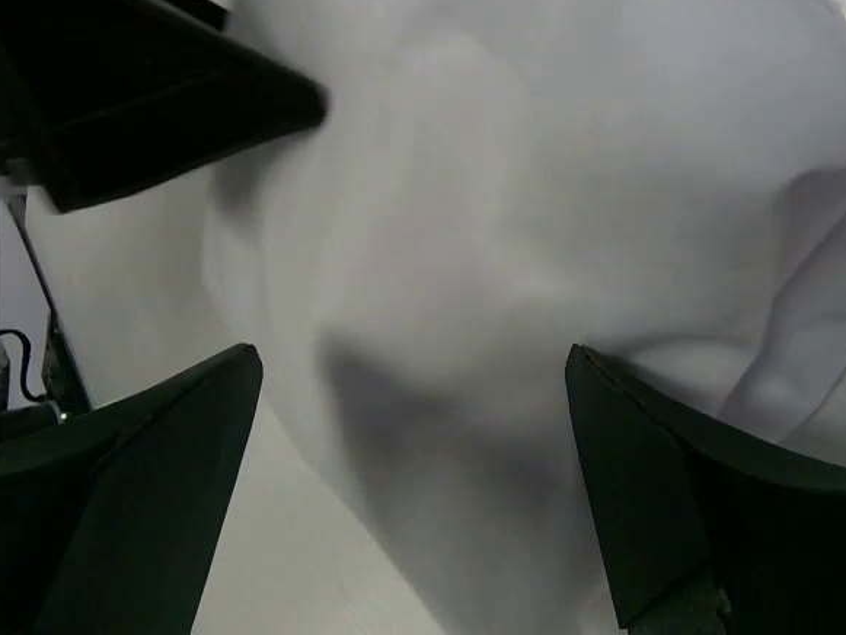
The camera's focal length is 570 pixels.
I need to know whether the cloth at (619,146) is less than 200mm from the hand's fingertips. True or false?
Answer:
true
